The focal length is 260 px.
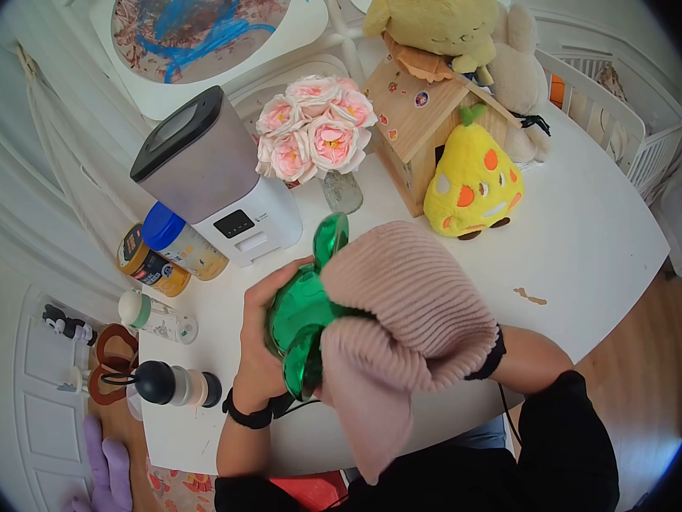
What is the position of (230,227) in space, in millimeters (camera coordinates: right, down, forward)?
(-196, -51, 438)

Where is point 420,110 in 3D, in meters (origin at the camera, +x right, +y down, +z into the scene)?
(0.118, -0.210, 0.329)

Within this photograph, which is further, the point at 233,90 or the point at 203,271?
the point at 203,271

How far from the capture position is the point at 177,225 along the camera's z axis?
423 millimetres

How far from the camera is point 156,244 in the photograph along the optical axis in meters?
0.416

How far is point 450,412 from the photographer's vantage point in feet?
1.023

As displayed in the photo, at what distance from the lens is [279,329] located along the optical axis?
202mm

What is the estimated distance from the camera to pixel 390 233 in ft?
0.489

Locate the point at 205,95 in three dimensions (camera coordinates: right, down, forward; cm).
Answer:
(-22.6, -27.1, 33.9)

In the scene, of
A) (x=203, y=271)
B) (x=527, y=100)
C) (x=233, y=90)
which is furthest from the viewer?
(x=203, y=271)

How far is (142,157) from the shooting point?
304 millimetres

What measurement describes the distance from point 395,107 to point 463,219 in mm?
211

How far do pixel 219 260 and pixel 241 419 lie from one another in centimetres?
37.9

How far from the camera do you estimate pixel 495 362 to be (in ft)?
0.652

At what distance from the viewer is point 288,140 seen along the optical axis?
1.114 feet

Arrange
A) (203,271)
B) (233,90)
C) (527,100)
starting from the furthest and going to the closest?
(203,271) > (233,90) > (527,100)

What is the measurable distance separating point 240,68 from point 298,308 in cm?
49.6

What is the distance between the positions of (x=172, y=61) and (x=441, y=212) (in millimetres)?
601

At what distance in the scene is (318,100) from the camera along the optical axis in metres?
0.307

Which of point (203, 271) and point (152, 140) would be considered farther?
point (203, 271)

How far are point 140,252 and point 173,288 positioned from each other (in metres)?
0.144

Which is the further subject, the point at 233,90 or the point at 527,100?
the point at 233,90

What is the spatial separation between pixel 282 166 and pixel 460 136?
0.263 m
